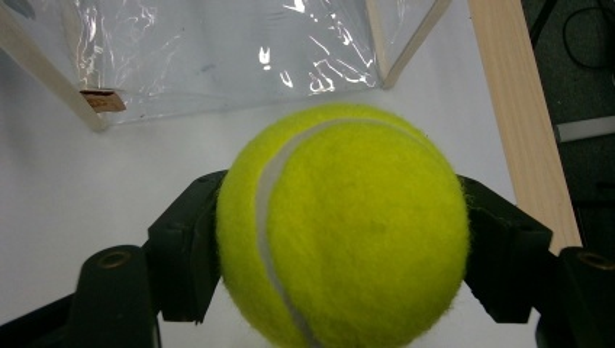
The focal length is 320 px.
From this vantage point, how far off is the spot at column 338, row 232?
approx. 6.2 cm
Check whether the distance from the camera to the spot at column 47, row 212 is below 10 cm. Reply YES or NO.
NO
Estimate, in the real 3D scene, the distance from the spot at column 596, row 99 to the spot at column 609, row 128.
approx. 13.2 cm
